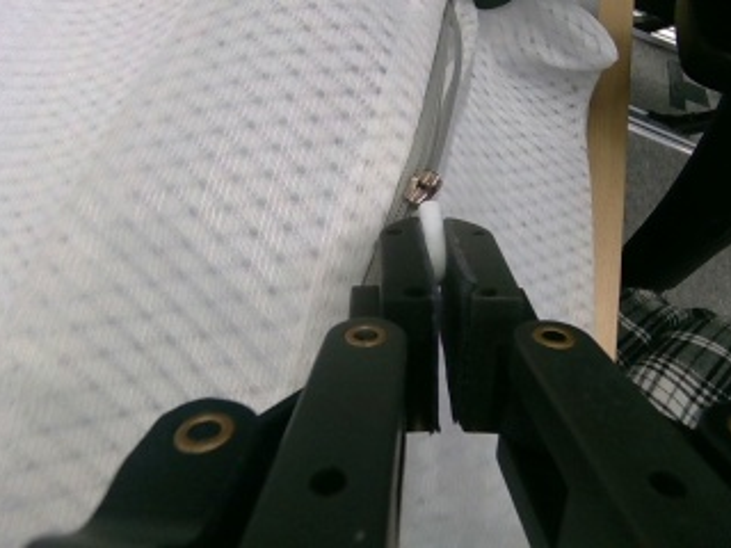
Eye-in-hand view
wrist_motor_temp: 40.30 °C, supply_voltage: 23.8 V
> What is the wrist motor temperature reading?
The wrist motor temperature reads 40.30 °C.
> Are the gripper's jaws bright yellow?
No, they're black.
> Straight-line distance, the spot at x=165, y=202 to the metal slider @ x=428, y=186 (mm)? Digits only.
78
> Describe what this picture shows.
A black two-fingered gripper pinches a small white piece attached to a metal zipper slider on a white, dotted-texture fabric, with a wooden edge and some checked cloth off to the right.
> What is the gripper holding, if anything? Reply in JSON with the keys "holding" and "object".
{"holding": true, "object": "white zipper pull"}
> Next: the spot at x=103, y=236 or the spot at x=718, y=384, which is closer to the camera?
spot at x=103, y=236
> From where this photo was taken, how far away is the metal slider @ x=428, y=186 (mm)? Digits only.
149
